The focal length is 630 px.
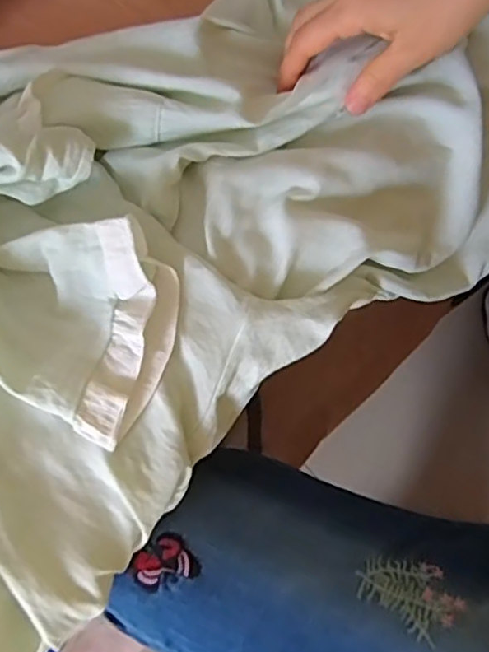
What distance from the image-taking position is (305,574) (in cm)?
39.5

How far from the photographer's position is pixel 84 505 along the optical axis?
1.187 feet

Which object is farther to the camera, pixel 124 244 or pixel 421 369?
pixel 421 369

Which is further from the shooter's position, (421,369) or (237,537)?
(421,369)

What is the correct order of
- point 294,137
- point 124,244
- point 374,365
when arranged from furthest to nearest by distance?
1. point 374,365
2. point 294,137
3. point 124,244

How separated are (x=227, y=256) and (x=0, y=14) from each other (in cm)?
27.5

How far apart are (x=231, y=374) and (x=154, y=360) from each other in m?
0.045

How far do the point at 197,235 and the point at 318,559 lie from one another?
211 mm

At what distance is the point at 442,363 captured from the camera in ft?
2.697

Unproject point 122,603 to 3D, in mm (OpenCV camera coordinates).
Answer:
(-69, 158, 398)

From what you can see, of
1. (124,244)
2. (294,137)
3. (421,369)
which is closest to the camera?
(124,244)

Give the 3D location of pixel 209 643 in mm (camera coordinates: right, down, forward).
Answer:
(-18, 179, 394)

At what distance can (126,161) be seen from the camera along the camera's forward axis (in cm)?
38.7

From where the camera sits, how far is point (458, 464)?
0.826 metres

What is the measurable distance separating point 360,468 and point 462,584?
1.382 feet

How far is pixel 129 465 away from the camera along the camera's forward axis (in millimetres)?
361

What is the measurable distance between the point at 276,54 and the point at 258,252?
5.76 inches

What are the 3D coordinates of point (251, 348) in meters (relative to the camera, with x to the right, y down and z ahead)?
(0.005, 0.011, 0.371)

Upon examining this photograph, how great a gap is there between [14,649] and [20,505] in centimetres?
6.8

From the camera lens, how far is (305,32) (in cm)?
35.9

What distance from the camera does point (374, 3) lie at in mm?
325

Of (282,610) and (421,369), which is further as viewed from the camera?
(421,369)

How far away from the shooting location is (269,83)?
41.1 centimetres
